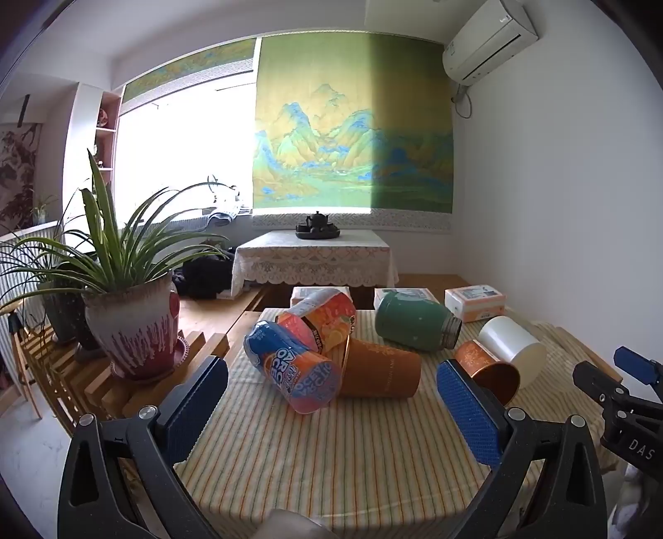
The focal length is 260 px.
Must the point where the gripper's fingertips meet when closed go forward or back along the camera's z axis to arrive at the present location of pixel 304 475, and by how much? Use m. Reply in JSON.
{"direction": "forward", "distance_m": 0.045}

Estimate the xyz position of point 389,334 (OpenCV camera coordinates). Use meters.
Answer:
(0.087, 0.079, 0.377)

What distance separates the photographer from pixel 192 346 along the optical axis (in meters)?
0.406

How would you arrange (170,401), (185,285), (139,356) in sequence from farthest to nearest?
1. (185,285)
2. (139,356)
3. (170,401)

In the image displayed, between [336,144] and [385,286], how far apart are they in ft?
3.595

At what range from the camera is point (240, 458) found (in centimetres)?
18.5

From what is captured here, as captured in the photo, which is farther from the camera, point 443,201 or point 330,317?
point 443,201

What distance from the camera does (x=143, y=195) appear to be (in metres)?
2.290

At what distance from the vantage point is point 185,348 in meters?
0.371

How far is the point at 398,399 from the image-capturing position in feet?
0.890

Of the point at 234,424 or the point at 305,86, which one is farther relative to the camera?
the point at 305,86

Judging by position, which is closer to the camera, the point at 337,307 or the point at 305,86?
the point at 337,307

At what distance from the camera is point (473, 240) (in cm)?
158.7

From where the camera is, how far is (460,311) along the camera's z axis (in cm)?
44.8

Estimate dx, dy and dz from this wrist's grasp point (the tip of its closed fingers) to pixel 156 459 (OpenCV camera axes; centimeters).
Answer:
(-4.4, 1.0, -9.0)

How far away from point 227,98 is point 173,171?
100.7cm

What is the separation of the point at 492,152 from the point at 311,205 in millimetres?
1300

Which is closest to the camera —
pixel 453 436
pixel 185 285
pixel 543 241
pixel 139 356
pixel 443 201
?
pixel 453 436

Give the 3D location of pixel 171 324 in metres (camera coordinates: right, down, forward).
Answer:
(-0.231, 0.061, 0.309)

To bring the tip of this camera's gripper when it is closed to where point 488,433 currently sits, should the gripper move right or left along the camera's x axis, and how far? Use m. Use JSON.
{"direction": "right", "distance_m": 0.048}

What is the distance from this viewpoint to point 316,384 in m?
0.237

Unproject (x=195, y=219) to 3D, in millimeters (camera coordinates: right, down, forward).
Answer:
(-1080, -498, 1756)

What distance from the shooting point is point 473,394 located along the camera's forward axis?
0.073 m

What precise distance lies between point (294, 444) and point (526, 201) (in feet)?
4.625

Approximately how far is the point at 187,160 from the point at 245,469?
115.95 inches

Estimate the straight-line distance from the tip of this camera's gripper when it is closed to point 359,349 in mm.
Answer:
138

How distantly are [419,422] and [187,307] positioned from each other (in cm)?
134.3
